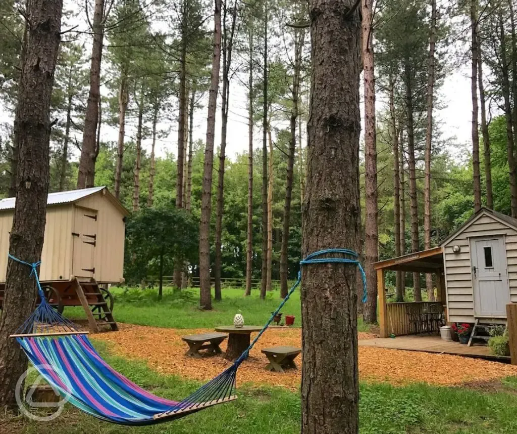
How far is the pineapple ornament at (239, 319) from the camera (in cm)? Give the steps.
Edge pixels: (239, 310), (239, 327)
Actual size ≈ 24.5 cm
Apparent size = 327 - 310 = 17 px
Focal length ≈ 410 px
Depth = focal length * actual size / apparent size = 410 * 24.5 / 17 = 590.9 cm
